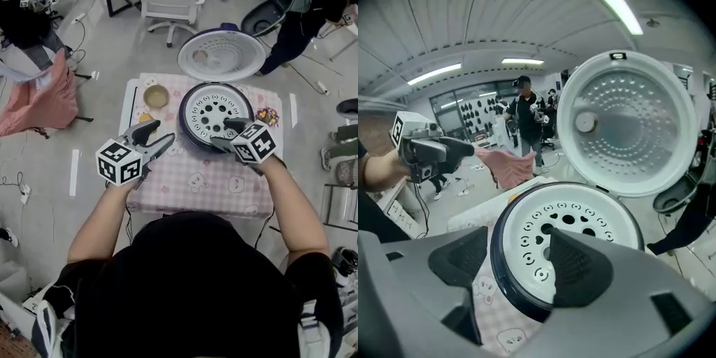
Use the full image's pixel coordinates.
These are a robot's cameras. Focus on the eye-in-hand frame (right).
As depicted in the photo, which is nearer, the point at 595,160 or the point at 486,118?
the point at 595,160

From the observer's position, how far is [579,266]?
0.059 m

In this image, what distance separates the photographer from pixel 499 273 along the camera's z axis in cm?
11.2

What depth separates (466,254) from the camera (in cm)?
5.4

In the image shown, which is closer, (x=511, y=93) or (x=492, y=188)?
(x=492, y=188)

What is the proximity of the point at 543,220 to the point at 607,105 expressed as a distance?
0.851 feet

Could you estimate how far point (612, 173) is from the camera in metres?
0.205

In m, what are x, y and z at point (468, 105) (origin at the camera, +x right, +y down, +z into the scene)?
(-2.455, -2.771, 2.899)

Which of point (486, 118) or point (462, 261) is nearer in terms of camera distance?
point (462, 261)

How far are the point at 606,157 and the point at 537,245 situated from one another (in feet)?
0.720

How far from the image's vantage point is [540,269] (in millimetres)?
138

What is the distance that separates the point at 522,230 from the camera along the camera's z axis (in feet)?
0.624

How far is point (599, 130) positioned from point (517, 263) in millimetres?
281

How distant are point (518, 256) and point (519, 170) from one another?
3.971ft

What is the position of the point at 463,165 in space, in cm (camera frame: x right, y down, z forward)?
(-229.9, -43.6, 283.9)

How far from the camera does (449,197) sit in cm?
171.3

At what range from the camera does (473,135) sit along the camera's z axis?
3.539 m
